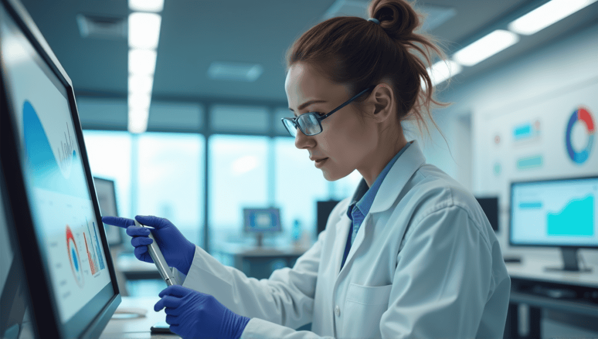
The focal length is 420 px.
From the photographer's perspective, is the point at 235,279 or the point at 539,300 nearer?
the point at 235,279

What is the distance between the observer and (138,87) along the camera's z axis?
19.2ft

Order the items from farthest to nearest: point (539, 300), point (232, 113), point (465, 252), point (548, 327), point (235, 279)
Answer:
point (232, 113) → point (548, 327) → point (539, 300) → point (235, 279) → point (465, 252)

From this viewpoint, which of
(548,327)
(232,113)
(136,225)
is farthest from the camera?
(232,113)

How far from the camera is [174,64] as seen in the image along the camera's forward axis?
5.31 m

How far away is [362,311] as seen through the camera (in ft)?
3.17

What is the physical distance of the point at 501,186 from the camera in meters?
5.11

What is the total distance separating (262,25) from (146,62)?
1.64 meters

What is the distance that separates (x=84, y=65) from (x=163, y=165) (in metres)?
1.97

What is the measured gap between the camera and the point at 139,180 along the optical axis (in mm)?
6602

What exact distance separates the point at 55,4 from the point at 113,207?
2.31 metres

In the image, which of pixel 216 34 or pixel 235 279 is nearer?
pixel 235 279

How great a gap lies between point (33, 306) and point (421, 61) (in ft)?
3.70

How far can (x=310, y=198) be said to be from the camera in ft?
24.1

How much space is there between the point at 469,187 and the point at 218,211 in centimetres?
391

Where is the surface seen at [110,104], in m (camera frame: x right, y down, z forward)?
(-2.94, -1.00, 6.56)

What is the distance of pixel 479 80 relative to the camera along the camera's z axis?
5.61 metres

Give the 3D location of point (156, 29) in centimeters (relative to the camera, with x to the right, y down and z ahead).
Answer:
(-139, -136, 410)

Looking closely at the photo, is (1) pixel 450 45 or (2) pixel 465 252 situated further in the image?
(1) pixel 450 45

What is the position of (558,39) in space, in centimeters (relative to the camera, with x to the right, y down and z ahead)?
(271, -136, 441)

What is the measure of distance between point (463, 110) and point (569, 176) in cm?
353

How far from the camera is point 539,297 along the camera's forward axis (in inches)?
93.5

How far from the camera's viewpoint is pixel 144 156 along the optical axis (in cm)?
668
